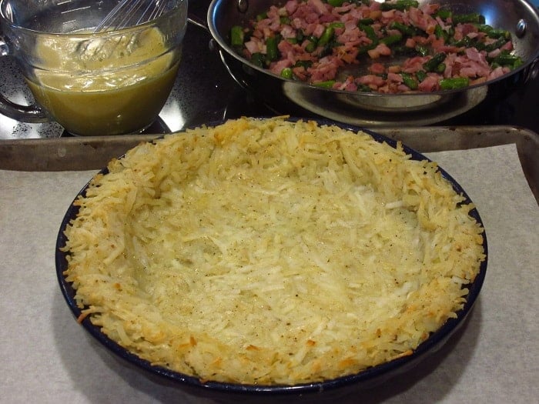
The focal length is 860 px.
- What is the maximum extent of the shredded potato seen at x=272, y=253? Use a full sentence.
- Measured end to end, the shredded potato seen at x=272, y=253 is approximately 235 mm.
- Need depth of the shredded potato seen at x=272, y=253 from the camera. Use a full sentence.
- Measured from the camera, the shredded potato seen at x=272, y=253 is 492 mm away.
